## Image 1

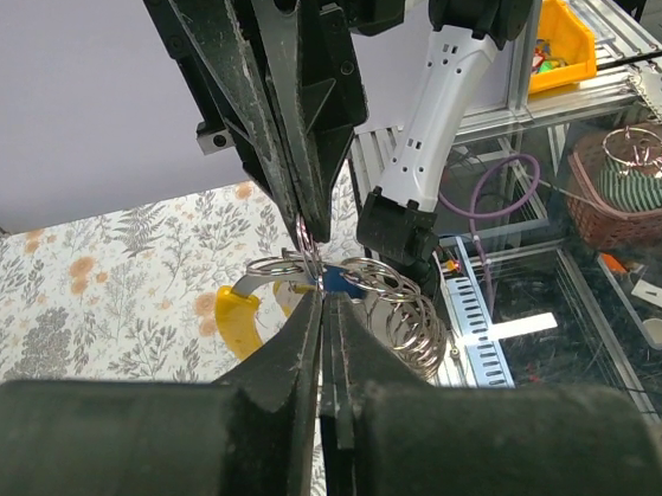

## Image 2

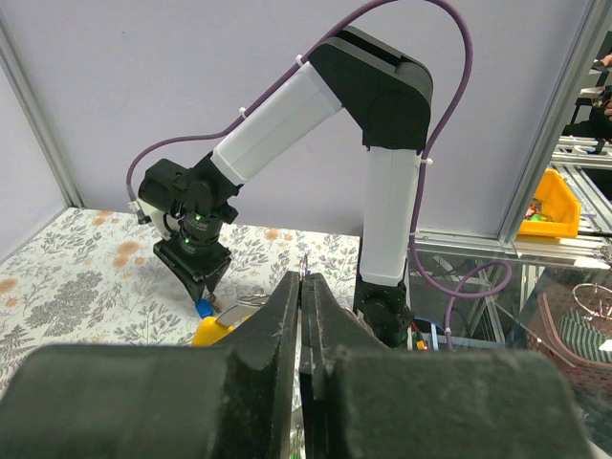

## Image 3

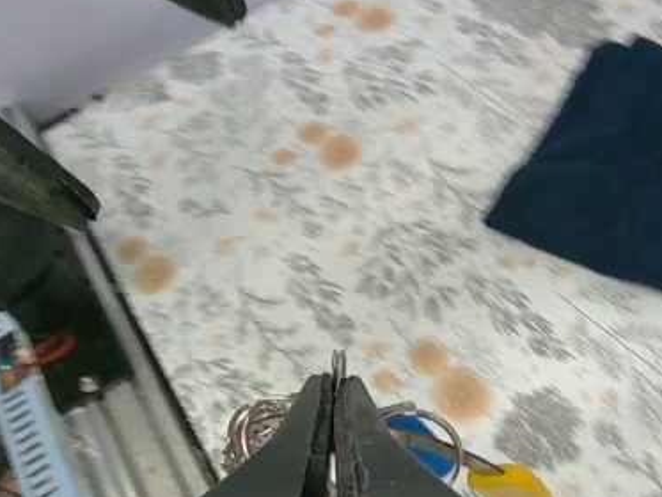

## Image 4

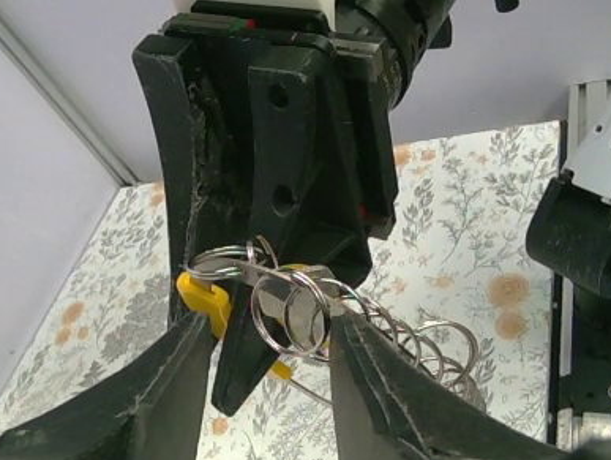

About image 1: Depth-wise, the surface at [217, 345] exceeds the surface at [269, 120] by 18.9 in.
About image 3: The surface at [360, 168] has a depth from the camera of 25.0 in.
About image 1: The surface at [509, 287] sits 23.5 in from the camera.
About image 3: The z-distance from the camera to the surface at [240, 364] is 21.6 in.
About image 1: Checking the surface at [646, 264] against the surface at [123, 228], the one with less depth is the surface at [646, 264].
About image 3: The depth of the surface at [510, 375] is 19.6 in.
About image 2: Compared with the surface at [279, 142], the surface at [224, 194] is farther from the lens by 2.8 in.
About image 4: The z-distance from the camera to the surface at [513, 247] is 24.7 in.
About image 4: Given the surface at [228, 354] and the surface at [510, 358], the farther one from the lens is the surface at [510, 358].
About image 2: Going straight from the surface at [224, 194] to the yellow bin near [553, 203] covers 30.1 in.
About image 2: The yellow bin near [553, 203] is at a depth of 33.3 in.
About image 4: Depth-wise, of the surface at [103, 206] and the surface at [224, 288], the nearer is the surface at [224, 288].
